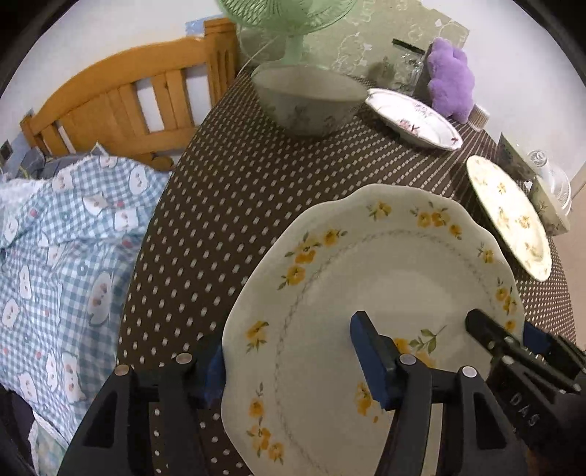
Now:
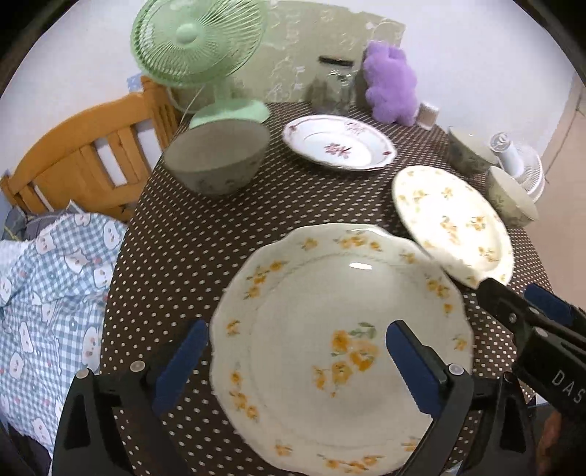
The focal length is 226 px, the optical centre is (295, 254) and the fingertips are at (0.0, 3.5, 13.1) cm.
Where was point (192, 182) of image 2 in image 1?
[286, 109]
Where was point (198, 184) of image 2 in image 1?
[296, 112]
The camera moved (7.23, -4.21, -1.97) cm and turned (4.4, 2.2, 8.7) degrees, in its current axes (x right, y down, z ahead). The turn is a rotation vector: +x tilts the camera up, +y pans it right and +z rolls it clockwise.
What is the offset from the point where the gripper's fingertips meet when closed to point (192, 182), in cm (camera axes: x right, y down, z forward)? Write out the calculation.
In image 1: (286, 109)
Lens distortion: too large to triangulate
Depth ≈ 19.9 cm
Right of the camera ≈ -10.3 cm
Down from the camera ≈ -7.2 cm
Offset = (right, down, depth) - fingertips = (-10.3, -7.2, 19.9) - (0.0, 3.5, 13.1) = (-10.3, -10.7, 6.8) cm
Between the fingers? no
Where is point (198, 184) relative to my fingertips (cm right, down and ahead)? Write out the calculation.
In image 1: (296, 112)
Lens distortion: too large to triangulate
Depth ≈ 20.4 cm
Right of the camera ≈ -9.8 cm
Down from the camera ≈ -7.1 cm
Offset = (right, down, depth) - fingertips = (-9.8, -7.1, 20.4) - (0.0, 3.5, 13.1) = (-9.8, -10.6, 7.3) cm
Between the fingers? no
